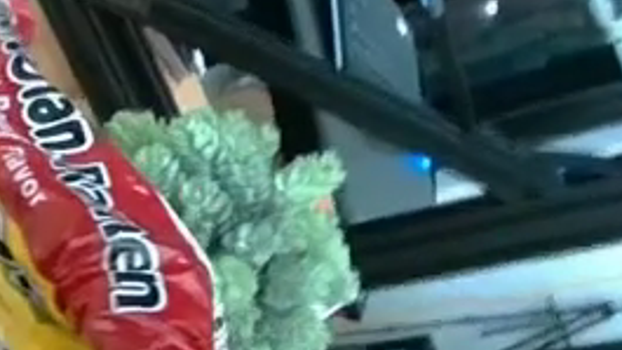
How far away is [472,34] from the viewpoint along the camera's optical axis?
3626 mm

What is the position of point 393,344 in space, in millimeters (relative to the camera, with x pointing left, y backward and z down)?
(-342, -3316, 730)

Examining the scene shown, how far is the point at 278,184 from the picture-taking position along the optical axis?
1.083ft

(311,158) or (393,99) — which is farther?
(393,99)

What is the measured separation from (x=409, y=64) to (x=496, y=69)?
2627mm

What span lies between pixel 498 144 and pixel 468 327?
2969mm

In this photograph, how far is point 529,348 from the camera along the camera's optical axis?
323.2 centimetres

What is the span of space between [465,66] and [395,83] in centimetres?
275.5

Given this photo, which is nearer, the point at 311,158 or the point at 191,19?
the point at 311,158

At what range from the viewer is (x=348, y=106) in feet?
1.407

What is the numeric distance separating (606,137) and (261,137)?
10.140 ft

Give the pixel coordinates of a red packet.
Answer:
(62, 261)

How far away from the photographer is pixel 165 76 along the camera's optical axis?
1.717ft

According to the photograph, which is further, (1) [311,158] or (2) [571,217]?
(2) [571,217]

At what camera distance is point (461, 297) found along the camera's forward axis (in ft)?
10.519

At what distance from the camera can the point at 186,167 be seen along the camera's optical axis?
30.1 cm

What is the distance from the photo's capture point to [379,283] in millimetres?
469

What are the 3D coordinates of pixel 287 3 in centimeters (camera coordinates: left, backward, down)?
(2.6, -74.6, -16.2)
